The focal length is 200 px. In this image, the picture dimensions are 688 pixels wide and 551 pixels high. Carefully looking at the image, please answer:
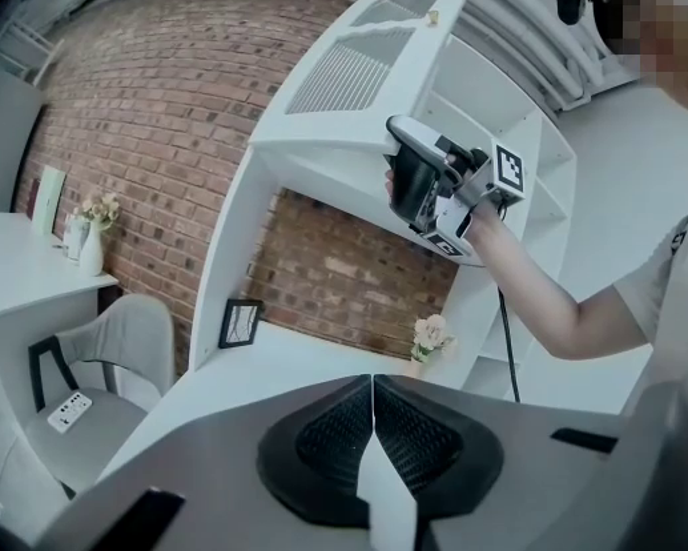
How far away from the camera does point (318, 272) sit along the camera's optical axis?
699mm

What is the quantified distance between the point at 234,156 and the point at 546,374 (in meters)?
1.353

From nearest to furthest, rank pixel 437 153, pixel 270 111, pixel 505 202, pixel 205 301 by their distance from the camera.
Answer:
1. pixel 437 153
2. pixel 505 202
3. pixel 270 111
4. pixel 205 301

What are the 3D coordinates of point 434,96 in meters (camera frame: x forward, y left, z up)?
(0.360, -0.204, 0.440)

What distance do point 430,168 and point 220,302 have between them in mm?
525

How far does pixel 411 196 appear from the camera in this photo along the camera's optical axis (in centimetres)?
24.4

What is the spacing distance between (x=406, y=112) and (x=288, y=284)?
0.606m

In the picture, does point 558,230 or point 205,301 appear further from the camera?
point 558,230

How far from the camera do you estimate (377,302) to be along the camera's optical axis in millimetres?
739

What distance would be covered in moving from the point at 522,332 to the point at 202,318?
3.203 ft

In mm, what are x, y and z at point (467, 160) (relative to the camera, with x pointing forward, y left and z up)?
(188, -140, 136)

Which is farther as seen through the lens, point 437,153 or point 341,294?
point 341,294

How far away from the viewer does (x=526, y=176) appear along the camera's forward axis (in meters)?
0.426

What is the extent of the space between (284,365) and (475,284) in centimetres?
65.9

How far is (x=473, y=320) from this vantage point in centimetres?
52.7

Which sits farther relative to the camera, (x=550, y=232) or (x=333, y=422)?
(x=550, y=232)

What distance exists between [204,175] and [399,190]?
0.716 m

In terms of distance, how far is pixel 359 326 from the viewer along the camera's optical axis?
2.442 feet

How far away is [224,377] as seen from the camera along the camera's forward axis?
0.433 metres

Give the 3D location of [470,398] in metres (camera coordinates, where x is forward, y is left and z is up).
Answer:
(0.068, -0.053, -0.054)

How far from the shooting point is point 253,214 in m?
0.494

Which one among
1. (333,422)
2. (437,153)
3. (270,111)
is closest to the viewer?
(333,422)

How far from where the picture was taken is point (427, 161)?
0.670 feet
